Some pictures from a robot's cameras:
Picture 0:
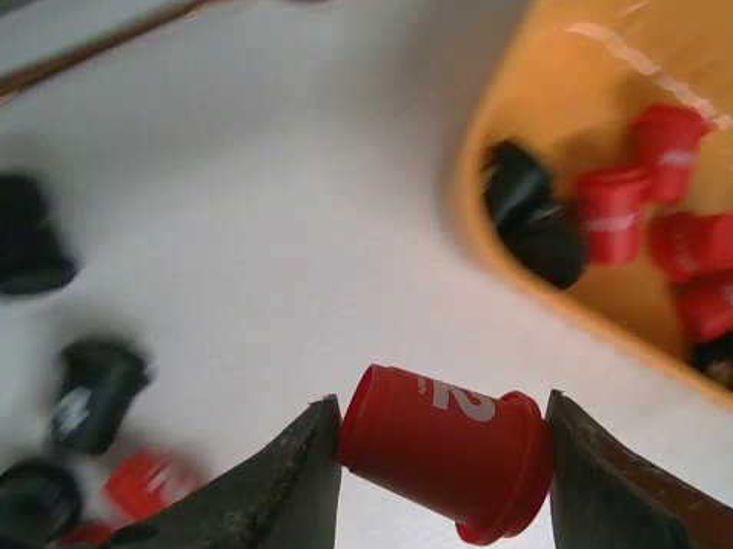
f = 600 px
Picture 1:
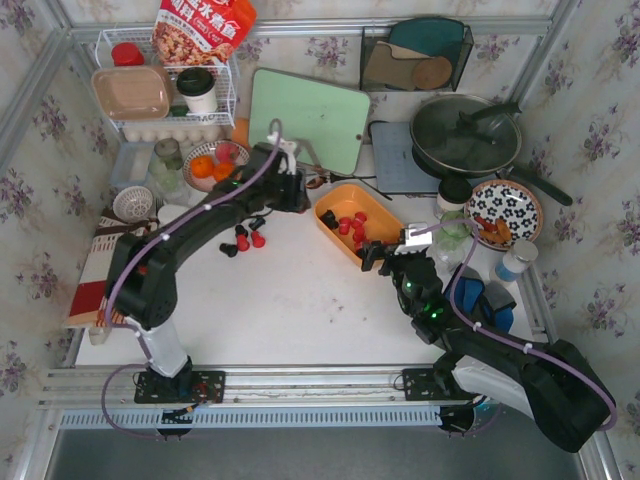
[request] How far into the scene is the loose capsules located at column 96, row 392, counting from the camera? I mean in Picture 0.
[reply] 0.231 metres
